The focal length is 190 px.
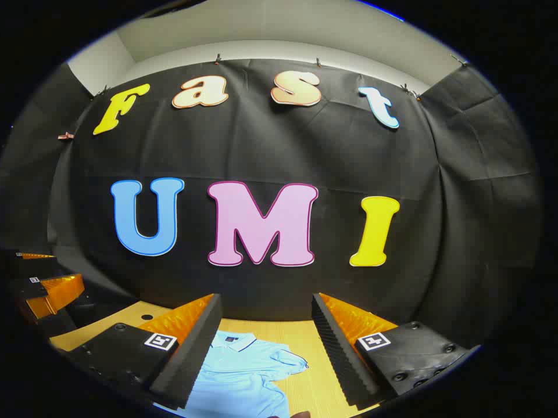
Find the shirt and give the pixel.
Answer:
[236,377]

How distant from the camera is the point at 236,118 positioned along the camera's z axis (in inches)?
24.78

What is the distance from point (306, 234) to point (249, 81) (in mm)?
822

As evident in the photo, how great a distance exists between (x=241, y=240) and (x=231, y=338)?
417 millimetres

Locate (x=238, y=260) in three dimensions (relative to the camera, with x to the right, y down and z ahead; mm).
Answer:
(-135, 195, 589)

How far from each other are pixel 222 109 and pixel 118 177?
20.41 inches

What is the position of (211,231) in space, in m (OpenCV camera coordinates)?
(-0.221, 0.086, 0.583)

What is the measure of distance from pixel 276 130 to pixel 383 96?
2.340 feet

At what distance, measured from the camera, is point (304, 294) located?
626mm

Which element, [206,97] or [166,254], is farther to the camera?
[206,97]

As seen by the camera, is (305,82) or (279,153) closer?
(279,153)

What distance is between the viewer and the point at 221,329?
54.8 cm

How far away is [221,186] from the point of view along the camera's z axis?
0.583 m

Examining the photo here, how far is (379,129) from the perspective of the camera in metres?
0.669

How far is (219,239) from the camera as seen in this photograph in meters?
0.578

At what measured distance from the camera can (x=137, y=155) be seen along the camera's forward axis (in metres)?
0.555

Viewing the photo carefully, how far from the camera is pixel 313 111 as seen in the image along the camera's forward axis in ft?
2.130
